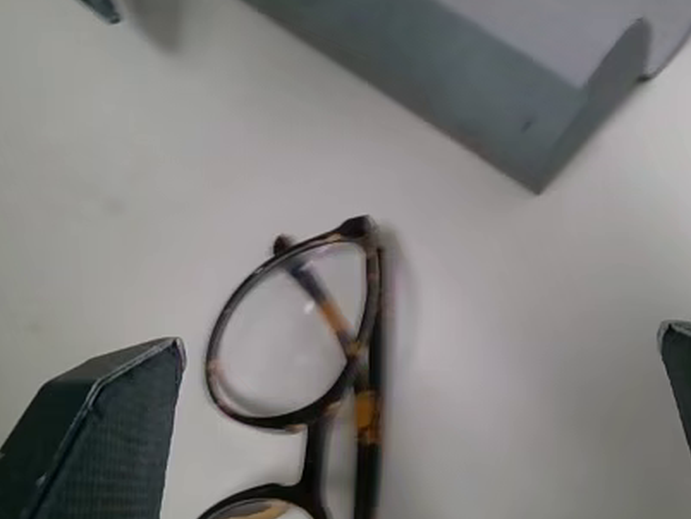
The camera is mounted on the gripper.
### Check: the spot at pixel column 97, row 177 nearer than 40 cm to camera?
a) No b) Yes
b) Yes

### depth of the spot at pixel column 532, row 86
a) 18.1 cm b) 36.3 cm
a) 18.1 cm

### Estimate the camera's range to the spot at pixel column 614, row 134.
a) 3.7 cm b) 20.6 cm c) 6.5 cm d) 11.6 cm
b) 20.6 cm

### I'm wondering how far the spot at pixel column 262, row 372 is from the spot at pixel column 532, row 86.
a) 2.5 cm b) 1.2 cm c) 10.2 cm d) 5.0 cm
c) 10.2 cm

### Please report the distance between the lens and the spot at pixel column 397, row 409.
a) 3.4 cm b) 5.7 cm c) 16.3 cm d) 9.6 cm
c) 16.3 cm

